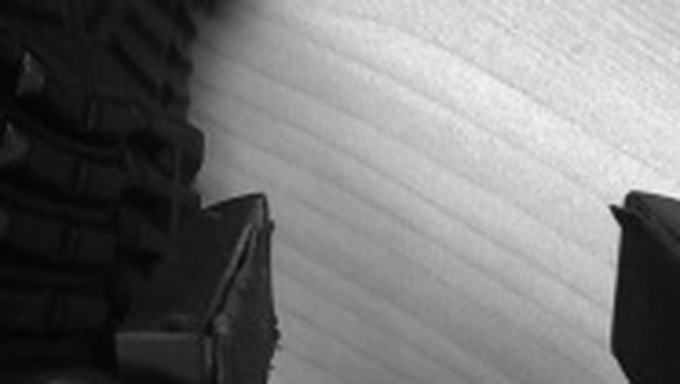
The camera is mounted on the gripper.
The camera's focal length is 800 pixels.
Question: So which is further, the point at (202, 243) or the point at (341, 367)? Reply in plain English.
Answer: That's the point at (341, 367).

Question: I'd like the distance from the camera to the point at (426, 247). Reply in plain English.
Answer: Depth: 161mm.

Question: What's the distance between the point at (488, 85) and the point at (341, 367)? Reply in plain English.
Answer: Around 66mm, point to point.

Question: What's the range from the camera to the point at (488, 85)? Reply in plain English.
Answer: 168mm from the camera.

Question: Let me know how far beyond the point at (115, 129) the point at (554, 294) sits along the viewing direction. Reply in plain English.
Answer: About 33mm.

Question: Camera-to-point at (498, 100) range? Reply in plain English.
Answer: Close to 167mm.

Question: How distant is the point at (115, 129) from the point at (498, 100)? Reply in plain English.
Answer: That's roughly 81mm.

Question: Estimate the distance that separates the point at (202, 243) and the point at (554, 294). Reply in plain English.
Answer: About 90mm, straight-line.

